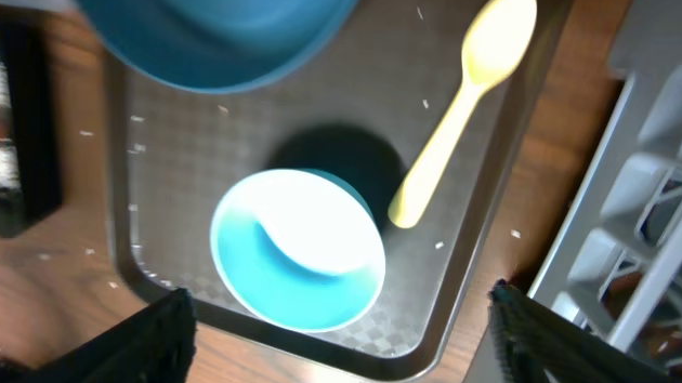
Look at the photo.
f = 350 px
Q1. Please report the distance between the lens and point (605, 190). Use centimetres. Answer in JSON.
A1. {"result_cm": 18.0}

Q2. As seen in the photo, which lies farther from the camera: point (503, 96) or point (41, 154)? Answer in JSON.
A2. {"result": "point (41, 154)"}

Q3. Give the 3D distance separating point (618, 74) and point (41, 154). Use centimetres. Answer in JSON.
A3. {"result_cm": 42.5}

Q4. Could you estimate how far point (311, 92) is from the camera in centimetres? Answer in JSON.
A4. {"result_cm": 24.3}

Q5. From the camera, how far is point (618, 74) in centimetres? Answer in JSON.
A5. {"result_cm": 19.4}

